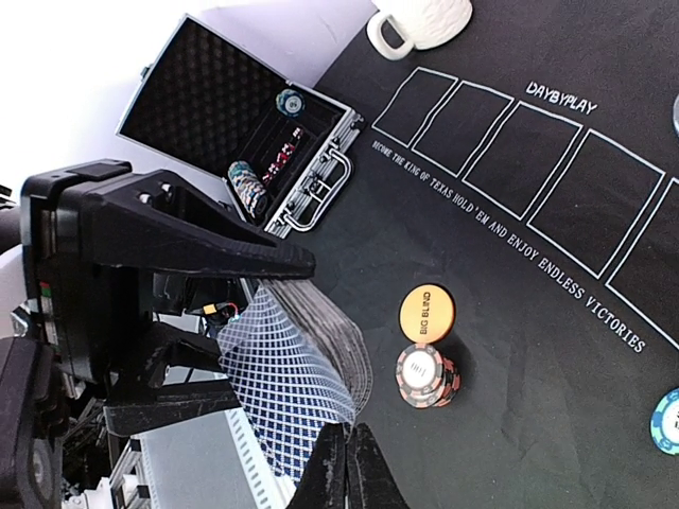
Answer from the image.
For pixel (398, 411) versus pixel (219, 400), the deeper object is pixel (398, 411).
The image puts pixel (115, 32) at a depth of 393 mm.
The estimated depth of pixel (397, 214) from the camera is 344 mm.
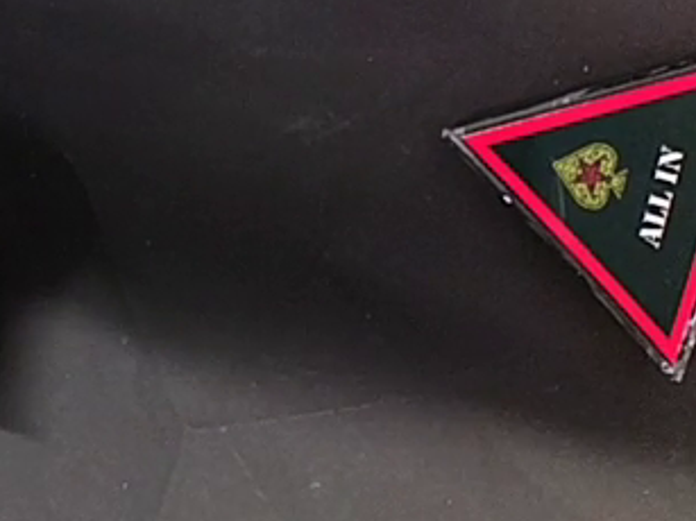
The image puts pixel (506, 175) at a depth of 144 mm.
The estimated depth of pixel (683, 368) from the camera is 143 mm.
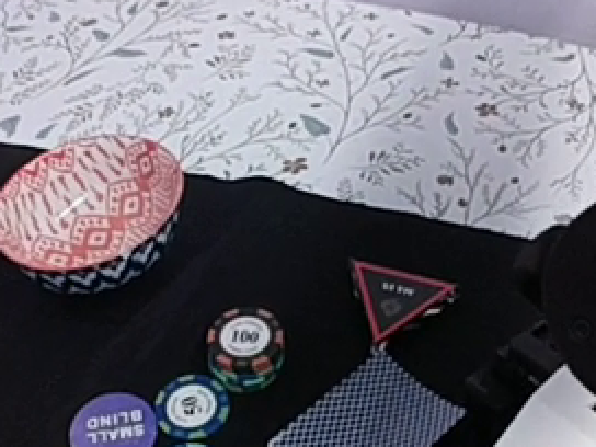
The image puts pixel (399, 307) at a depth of 411 mm.
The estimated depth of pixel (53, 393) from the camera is 387 mm.
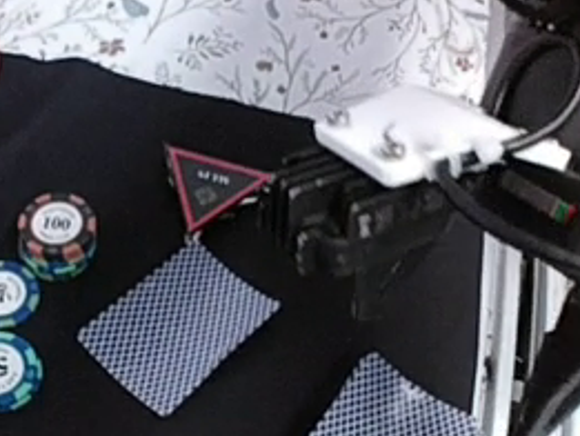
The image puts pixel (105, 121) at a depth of 448 mm.
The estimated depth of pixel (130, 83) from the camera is 471 mm.
